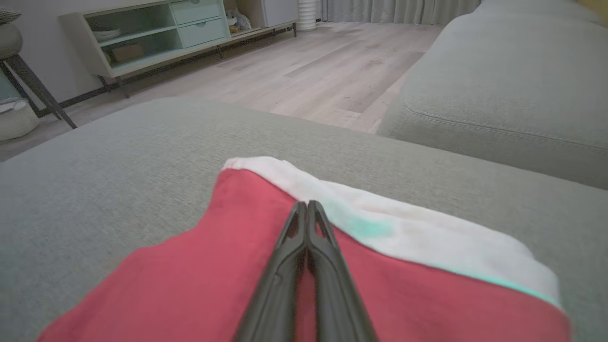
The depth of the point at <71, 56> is 143 centimetres.
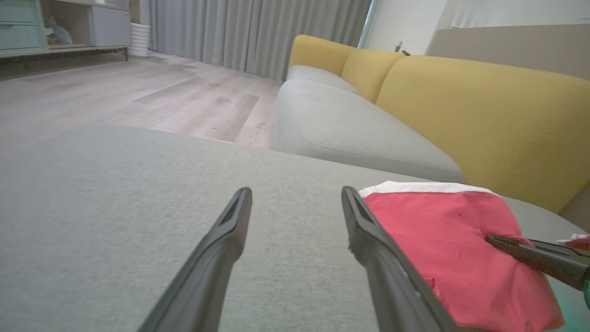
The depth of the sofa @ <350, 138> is 65 centimetres.
